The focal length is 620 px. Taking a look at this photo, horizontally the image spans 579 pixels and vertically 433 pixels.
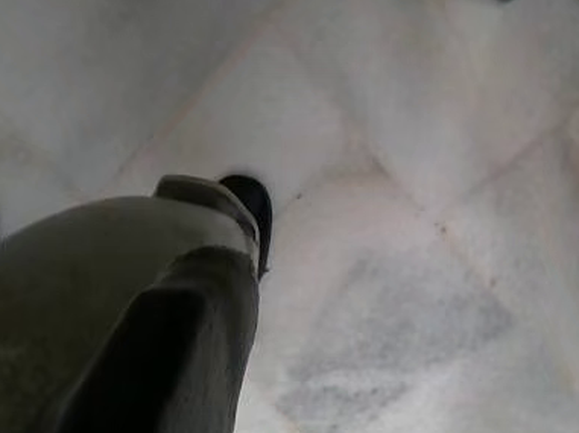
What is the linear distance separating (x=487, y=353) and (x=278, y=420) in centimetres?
23.2

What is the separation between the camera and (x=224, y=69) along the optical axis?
0.615m

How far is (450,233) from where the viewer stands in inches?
24.66

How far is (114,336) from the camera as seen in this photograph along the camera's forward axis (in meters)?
0.070

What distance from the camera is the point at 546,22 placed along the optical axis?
23.61 inches

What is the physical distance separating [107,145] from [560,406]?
0.550 metres

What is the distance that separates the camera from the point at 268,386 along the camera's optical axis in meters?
0.646

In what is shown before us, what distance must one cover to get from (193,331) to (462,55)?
1.955 ft

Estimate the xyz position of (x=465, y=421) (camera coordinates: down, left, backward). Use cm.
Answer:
(22.0, -19.0, -64.4)

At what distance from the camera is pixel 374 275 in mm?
632

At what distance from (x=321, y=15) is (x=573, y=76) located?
270mm

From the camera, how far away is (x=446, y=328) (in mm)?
635

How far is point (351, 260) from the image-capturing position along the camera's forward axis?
2.071 feet

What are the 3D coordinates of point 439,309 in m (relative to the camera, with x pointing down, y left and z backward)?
(0.097, -0.159, -0.633)

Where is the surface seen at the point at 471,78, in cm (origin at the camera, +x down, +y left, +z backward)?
(-14.3, -18.8, -61.0)

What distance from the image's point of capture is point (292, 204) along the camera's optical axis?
627mm

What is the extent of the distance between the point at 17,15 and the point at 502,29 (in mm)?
482

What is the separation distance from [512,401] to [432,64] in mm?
370
